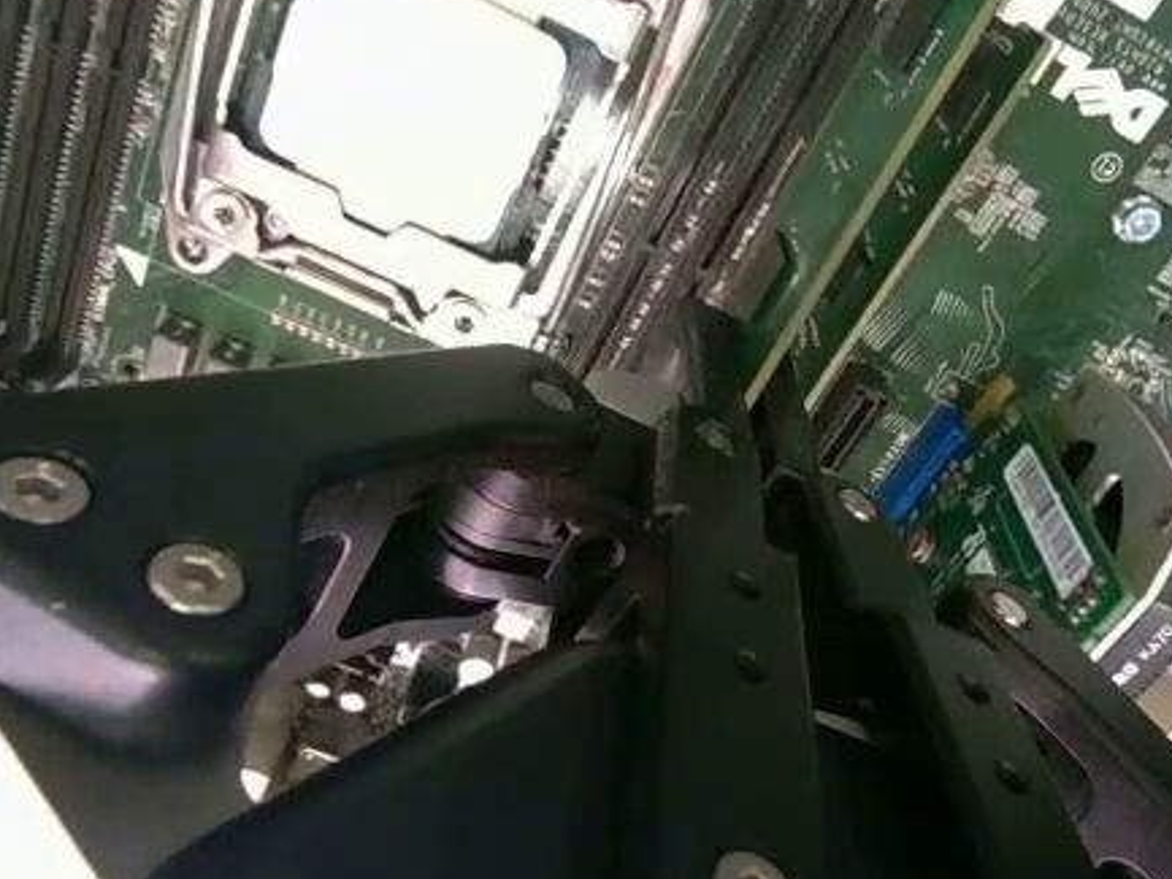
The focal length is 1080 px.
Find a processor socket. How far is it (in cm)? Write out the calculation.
Location: (445, 28)
Edges: (199, 17), (653, 120)
Size in the image = sqrt((653 - 199)^2 + (120 - 17)^2) = 466 px
Real size: about 7.6 cm
Distance from the camera = focal length * real size / size in the image = 1080 * 7.6 / 466 = 17.6 cm
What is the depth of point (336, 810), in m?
0.065
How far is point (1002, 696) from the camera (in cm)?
9.4
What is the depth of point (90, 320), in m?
0.208
